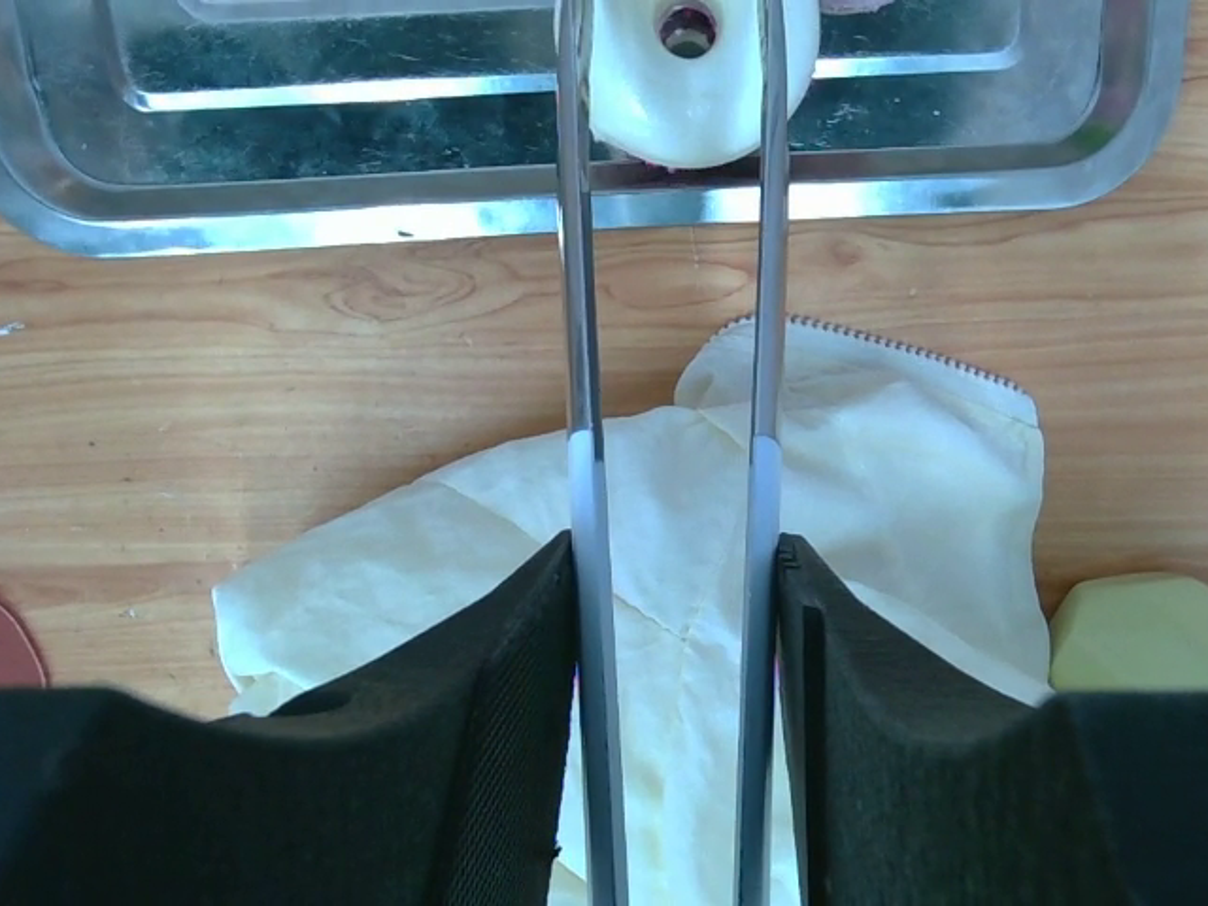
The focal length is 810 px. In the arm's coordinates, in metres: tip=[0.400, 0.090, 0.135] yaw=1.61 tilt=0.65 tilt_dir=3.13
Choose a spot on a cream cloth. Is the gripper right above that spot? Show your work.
Cream cloth: pixel (914, 452)
Spot straight below the gripper: (683, 489)
Error right in the image ≈ 0.068 m
Error up in the image ≈ -0.002 m
Image right, in the arm's axes = (cos(yaw), sin(yaw)) = (cos(1.61), sin(1.61)) = (-0.039, 0.999)
Image up, in the arm's axes = (-sin(yaw), cos(yaw)) = (-0.999, -0.039)
Move = error right · image right + error up · image up = 0.068 · (-0.039, 0.999) + (-0.002) · (-0.999, -0.039) = (-0.001, 0.068) m
Goal = tip + move = (0.400, 0.090) + (-0.001, 0.068) = (0.399, 0.158) m
Length of the move = √((-0.001)² + 0.068²) = 0.068 m
Lined up (within 0.02 m)? 0.068 ≥ 0.02, so no
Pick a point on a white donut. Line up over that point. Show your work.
White donut: pixel (674, 108)
Spot straight below the gripper: (683, 489)
Error right in the image ≈ -0.002 m
Error up in the image ≈ 0.091 m
Image right, in the arm's axes = (cos(yaw), sin(yaw)) = (cos(1.61), sin(1.61)) = (-0.039, 0.999)
Image up, in the arm's axes = (-sin(yaw), cos(yaw)) = (-0.999, -0.039)
Move = error right · image right + error up · image up = -0.002 · (-0.039, 0.999) + 0.091 · (-0.999, -0.039) = (-0.091, -0.006) m
Goal = tip + move = (0.400, 0.090) + (-0.091, -0.006) = (0.309, 0.084) m
Length of the move = √((-0.091)² + (-0.006)²) = 0.091 m
Lined up before the move (within 0.02 m)? 0.091 ≥ 0.02, so no
